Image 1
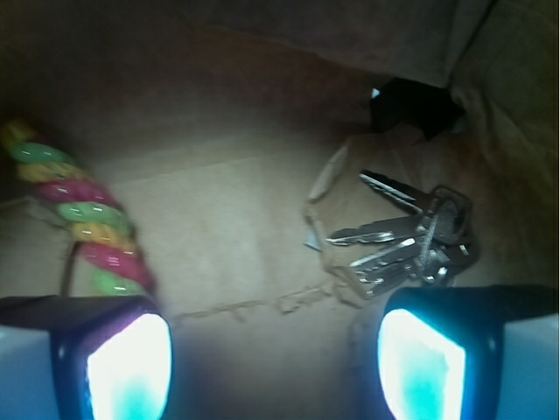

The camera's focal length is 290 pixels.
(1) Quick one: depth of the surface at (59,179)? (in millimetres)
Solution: 98
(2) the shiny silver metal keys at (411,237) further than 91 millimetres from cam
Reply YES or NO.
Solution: YES
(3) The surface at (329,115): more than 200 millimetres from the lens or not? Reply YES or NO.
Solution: NO
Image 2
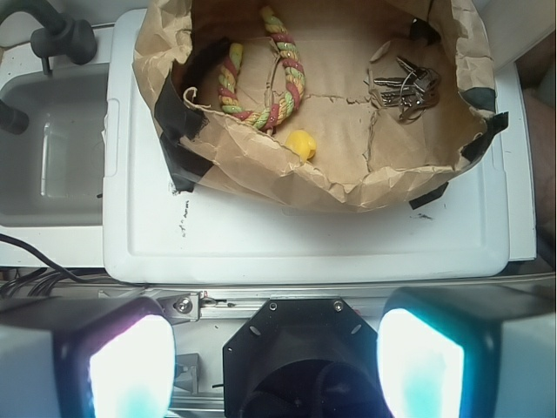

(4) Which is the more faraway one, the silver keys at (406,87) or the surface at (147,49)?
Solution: silver keys at (406,87)
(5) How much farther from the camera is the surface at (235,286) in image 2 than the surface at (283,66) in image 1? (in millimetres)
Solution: 155
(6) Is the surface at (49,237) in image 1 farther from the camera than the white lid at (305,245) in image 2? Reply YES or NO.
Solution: NO
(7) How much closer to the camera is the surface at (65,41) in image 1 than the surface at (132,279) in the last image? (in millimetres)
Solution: 191
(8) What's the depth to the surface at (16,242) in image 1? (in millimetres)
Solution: 102
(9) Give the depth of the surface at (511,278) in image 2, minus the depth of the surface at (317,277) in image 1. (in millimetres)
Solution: 152
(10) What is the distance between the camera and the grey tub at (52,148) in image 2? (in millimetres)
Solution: 302
